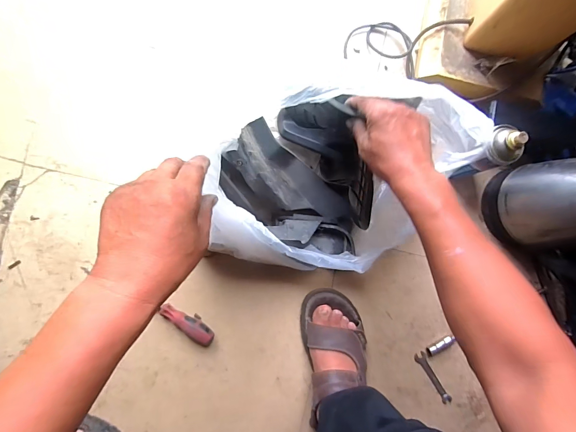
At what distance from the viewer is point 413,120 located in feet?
1.27

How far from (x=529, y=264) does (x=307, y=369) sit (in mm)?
526

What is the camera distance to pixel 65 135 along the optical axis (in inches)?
23.62

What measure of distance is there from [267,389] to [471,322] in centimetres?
43.3

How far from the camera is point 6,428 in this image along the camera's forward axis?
20.2 centimetres

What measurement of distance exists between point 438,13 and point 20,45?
80.3 cm

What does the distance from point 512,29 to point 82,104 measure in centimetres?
77.2

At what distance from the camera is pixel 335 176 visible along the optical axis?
1.948 feet

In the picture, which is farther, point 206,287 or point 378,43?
point 378,43

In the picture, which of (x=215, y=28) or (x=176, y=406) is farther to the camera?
(x=215, y=28)

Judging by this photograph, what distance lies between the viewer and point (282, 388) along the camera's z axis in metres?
0.60

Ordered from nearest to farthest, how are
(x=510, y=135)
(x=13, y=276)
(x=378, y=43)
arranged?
1. (x=510, y=135)
2. (x=13, y=276)
3. (x=378, y=43)

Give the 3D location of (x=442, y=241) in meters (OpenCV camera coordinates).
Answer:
(0.172, 0.029, 0.339)

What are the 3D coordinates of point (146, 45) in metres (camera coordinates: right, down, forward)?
(-0.274, -0.331, 0.636)

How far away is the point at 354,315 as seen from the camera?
58.7 centimetres

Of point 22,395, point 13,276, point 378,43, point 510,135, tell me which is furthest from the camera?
point 378,43

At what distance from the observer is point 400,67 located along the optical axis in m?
0.65

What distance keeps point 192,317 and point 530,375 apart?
504 mm

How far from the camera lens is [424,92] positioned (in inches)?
19.04

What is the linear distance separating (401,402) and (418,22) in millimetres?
786

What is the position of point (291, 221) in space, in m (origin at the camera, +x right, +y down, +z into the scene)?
(0.008, 0.010, 0.550)

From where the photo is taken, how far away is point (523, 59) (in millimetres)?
558
